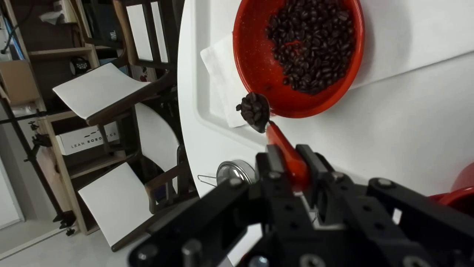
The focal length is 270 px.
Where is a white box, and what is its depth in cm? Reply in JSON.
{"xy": [81, 139], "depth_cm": 137.2}
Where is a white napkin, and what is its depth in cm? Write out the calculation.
Pixel: (217, 54)
Opposite edges: (216, 43), (238, 126)
Apparent size = √((238 - 216)² + (126 - 43)²) = 86 px
Real size ≈ 13.8 cm
Distance = focal length · real size / apparent size = 270 · 13.8 / 86 = 43.3 cm
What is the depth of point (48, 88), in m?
1.460
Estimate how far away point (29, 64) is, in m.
1.292
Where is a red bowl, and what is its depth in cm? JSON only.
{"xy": [293, 104], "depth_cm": 32.7}
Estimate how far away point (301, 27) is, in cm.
32.2
